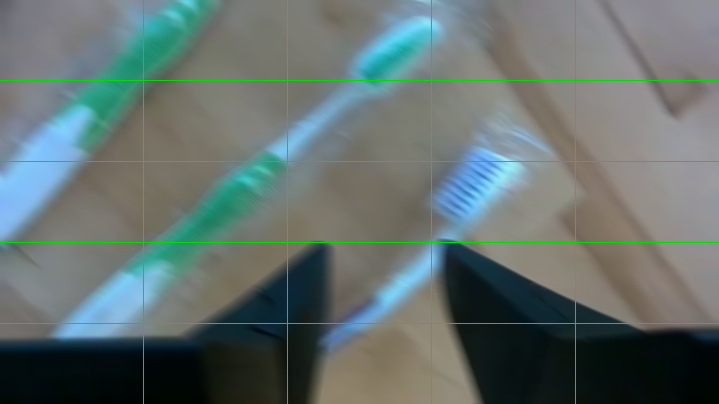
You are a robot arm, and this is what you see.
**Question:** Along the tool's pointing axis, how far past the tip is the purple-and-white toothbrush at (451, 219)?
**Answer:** 28 mm

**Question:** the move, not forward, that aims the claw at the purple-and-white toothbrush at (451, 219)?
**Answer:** Right 24 mm, then up 1 mm

